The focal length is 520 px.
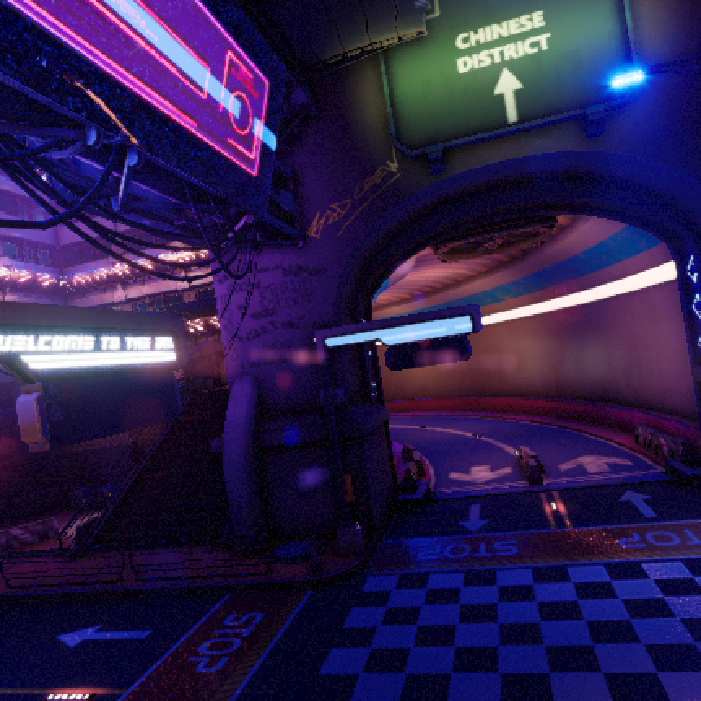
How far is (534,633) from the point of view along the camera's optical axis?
10824 millimetres

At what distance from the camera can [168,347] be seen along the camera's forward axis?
8374 millimetres

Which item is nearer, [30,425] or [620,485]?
[30,425]

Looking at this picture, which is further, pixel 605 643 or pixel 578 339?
pixel 578 339

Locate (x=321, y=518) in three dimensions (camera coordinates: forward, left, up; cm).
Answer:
(1885, 104, -610)

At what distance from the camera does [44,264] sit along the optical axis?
123 feet

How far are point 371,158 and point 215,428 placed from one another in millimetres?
15404

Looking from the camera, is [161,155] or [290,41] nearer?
[161,155]

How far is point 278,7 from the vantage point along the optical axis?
13920 mm

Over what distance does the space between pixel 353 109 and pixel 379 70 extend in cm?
158

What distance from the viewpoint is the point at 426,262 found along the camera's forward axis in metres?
34.0

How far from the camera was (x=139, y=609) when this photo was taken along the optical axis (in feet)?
50.6

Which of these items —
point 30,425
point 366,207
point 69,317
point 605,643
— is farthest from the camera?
point 366,207

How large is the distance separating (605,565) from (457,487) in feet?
32.9

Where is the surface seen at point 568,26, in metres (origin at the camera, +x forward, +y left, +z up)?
(16.25, -6.83, 10.11)

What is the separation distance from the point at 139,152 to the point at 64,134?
4.88 feet

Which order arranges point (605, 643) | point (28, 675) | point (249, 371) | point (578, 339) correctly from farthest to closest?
point (578, 339), point (249, 371), point (28, 675), point (605, 643)

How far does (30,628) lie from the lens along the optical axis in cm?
1529

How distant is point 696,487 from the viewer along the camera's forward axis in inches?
715

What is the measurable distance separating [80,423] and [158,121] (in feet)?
22.5

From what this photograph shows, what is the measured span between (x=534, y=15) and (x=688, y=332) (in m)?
13.0

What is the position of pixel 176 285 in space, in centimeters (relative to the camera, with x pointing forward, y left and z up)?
(3547, 1168, 435)

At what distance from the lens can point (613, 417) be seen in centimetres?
3012
